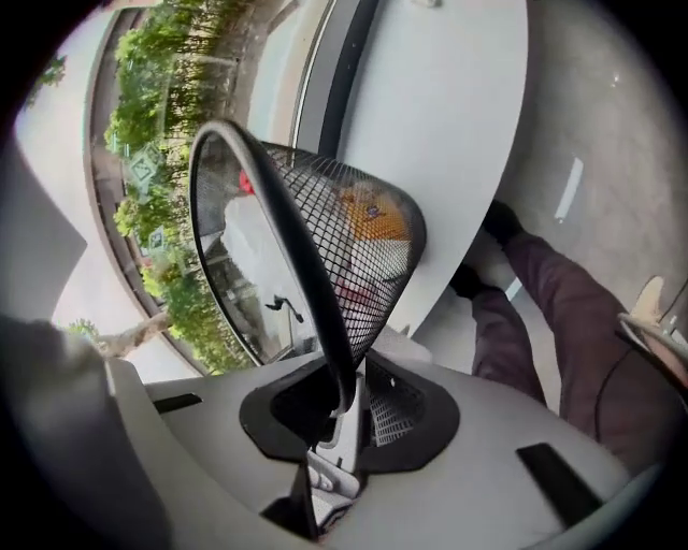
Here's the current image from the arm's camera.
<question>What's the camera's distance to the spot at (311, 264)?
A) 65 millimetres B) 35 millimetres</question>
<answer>A</answer>
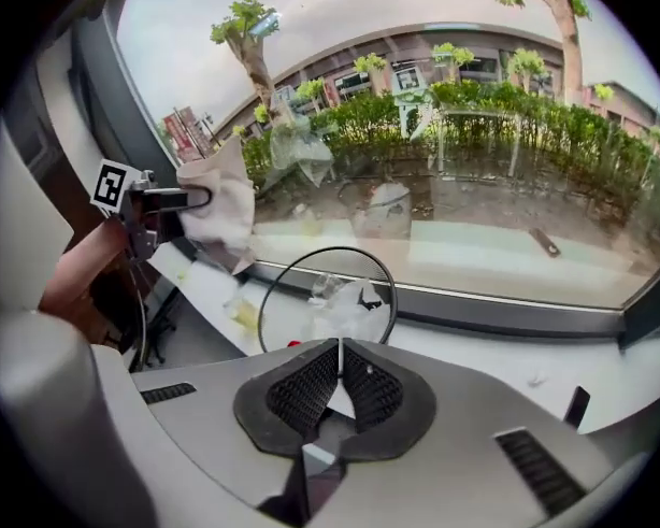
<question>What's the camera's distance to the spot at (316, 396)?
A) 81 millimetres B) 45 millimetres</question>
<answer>A</answer>
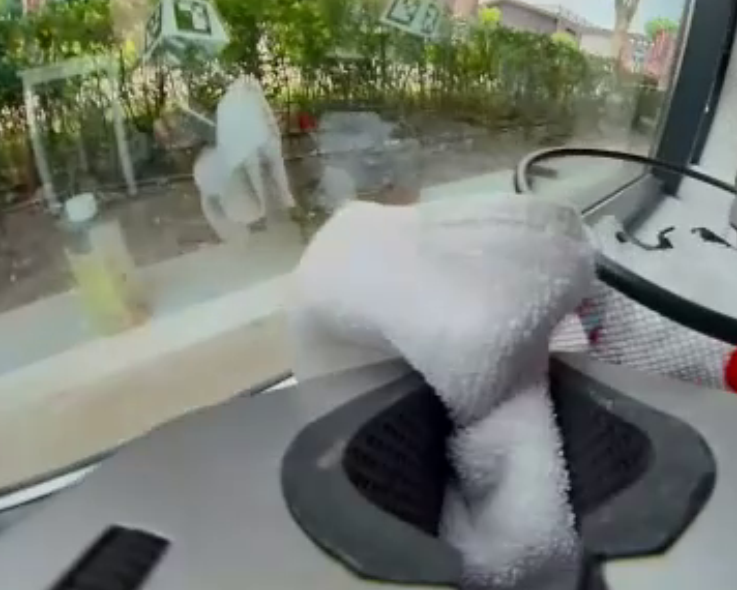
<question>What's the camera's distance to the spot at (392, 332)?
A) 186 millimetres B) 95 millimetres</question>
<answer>B</answer>
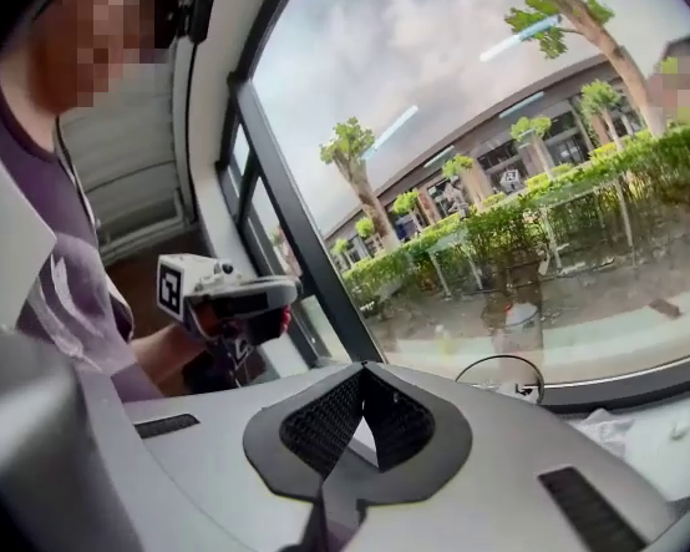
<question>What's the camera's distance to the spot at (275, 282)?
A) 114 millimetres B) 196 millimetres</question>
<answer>B</answer>
